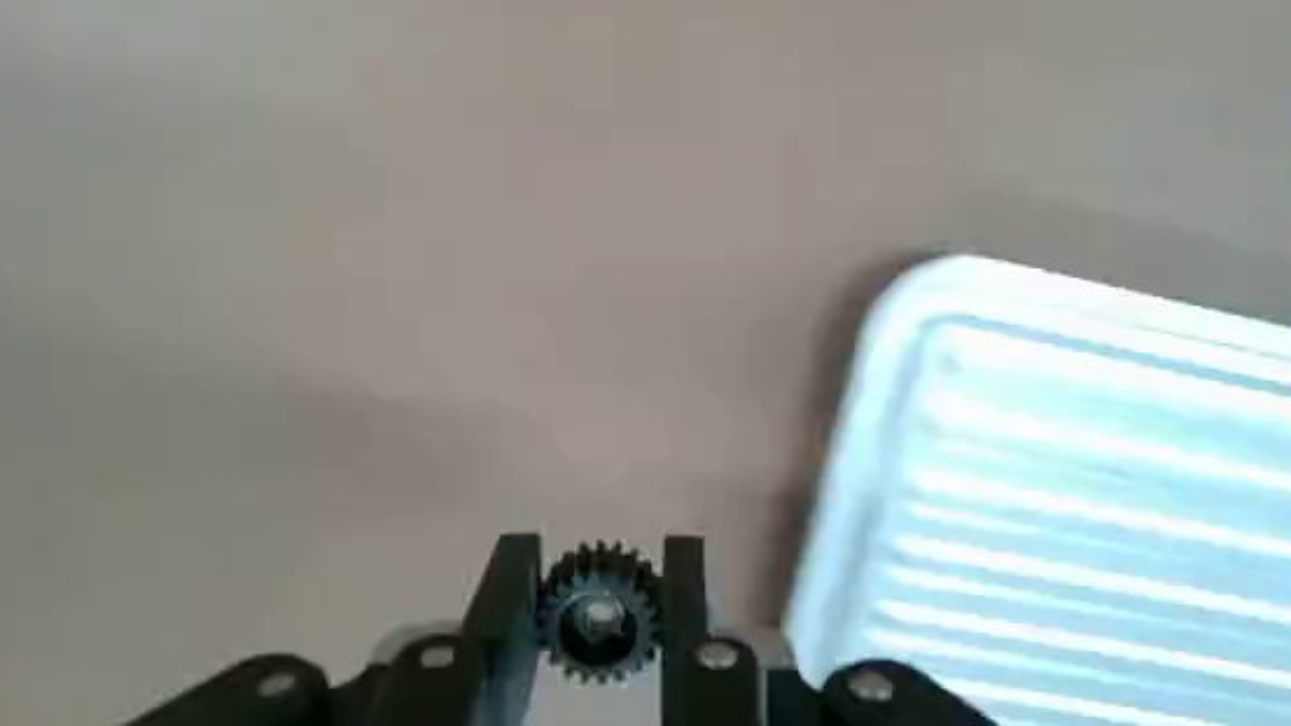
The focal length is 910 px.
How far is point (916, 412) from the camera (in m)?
0.251
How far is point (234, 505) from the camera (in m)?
0.246
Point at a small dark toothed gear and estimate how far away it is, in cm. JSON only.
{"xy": [598, 594], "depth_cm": 15.2}
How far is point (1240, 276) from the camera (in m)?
0.255
